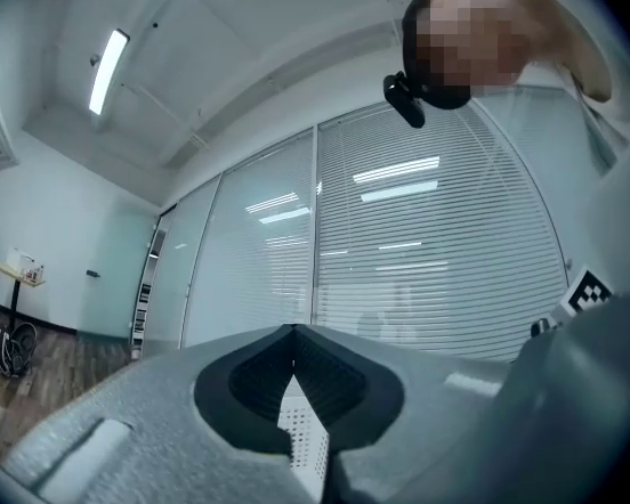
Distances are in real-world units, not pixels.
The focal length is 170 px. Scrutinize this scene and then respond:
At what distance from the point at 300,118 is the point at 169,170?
331.6 cm

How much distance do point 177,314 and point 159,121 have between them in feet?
10.091

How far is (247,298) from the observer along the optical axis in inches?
37.48

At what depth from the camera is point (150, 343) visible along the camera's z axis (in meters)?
1.374

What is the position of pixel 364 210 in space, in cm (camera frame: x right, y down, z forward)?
(24.4, -20.1, 81.6)

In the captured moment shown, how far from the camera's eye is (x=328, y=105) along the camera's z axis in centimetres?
119.8

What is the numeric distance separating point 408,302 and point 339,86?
1.875m

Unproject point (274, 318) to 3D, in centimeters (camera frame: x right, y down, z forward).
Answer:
(-20.2, 34.4, 83.7)

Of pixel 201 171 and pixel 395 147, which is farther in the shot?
pixel 201 171

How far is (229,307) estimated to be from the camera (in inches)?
38.95

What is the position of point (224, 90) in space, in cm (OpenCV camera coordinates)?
(-111.8, -207.6, 150.0)

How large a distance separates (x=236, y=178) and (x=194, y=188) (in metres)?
0.965

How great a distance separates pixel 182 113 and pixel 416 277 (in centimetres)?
347.8

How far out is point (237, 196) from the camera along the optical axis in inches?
52.70

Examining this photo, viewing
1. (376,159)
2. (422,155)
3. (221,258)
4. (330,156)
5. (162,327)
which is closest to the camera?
(422,155)

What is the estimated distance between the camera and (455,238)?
0.606m

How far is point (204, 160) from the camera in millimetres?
2098

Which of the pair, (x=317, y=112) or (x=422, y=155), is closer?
(x=422, y=155)

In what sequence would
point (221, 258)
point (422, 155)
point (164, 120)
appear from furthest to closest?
point (164, 120) > point (221, 258) > point (422, 155)

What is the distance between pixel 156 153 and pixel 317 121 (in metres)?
3.514

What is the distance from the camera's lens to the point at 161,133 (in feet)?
6.419

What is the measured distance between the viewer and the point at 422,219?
0.687 m

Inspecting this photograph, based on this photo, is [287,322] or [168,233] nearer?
[287,322]
